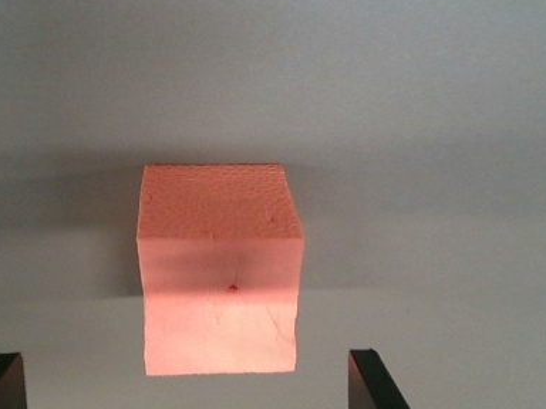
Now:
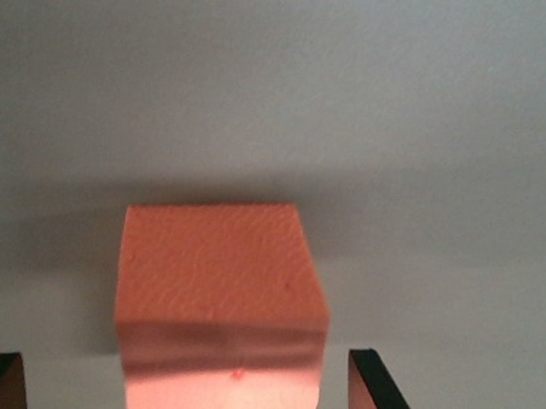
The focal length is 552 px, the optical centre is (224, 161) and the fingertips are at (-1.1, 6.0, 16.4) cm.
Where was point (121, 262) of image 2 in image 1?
[140, 202]
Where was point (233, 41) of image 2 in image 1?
[231, 29]
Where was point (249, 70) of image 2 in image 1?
[244, 53]
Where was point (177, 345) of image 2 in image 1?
[184, 263]
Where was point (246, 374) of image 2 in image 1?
[240, 290]
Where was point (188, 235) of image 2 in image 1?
[194, 184]
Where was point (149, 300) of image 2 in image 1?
[163, 227]
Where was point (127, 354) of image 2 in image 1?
[145, 271]
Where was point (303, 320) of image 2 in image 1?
[284, 242]
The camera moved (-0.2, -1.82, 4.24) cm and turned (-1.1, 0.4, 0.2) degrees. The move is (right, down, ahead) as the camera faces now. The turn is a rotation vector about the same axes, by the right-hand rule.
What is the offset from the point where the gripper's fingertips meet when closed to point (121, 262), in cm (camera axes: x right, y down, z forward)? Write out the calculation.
Same point in image 1: (140, 202)
Lens distortion: small
Corrected for the turn = (140, 202) rotated by (1.1, -0.4, -0.2) degrees = (136, 192)
Parallax in y = 192 - 262 = -70 px
Pixels from centre = 192 - 161 = 31 px
Depth = (focal length * move down - pixels from centre * move ahead) / parallax = (552 * (-1.82) - 31 * 4.24) / (-70) = (-1004.64 - 131.44) / (-70) = -1136.08 / (-70) = 16.2 cm
Right of the camera = (x - centre x) * depth / focal length = (121 - 224) * 16.2 / 552 = -3.0 cm
Down from the camera = (y - centre y) * depth / focal length = (262 - 161) * 16.2 / 552 = 3.0 cm
From the fingertips = (right, down, depth) - fingertips = (-3.0, 3.0, 16.2) - (-1.1, 6.0, 16.4) = (-1.9, -3.0, -0.2) cm
Would closing now pinch that exact spot? no
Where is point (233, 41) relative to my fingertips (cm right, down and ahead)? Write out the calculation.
Same point in image 1: (231, 29)
Lens distortion: small
Corrected for the turn = (231, 29) rotated by (1.1, -0.4, -0.2) degrees = (227, 18)
Parallax in y = 18 - 41 = -23 px
Pixels from centre = 18 - 161 = -143 px
Depth = (focal length * move down - pixels from centre * move ahead) / parallax = (552 * (-1.82) - (-143) * 4.24) / (-23) = (-1004.64 - (-606.32)) / (-23) = -398.32 / (-23) = 17.3 cm
Right of the camera = (x - centre x) * depth / focal length = (233 - 224) * 17.3 / 552 = 0.3 cm
Down from the camera = (y - centre y) * depth / focal length = (41 - 161) * 17.3 / 552 = -3.8 cm
From the fingertips = (right, down, depth) - fingertips = (0.3, -3.8, 17.3) - (-1.1, 6.0, 16.4) = (1.4, -9.8, 0.9) cm
Would closing now pinch that exact spot? no
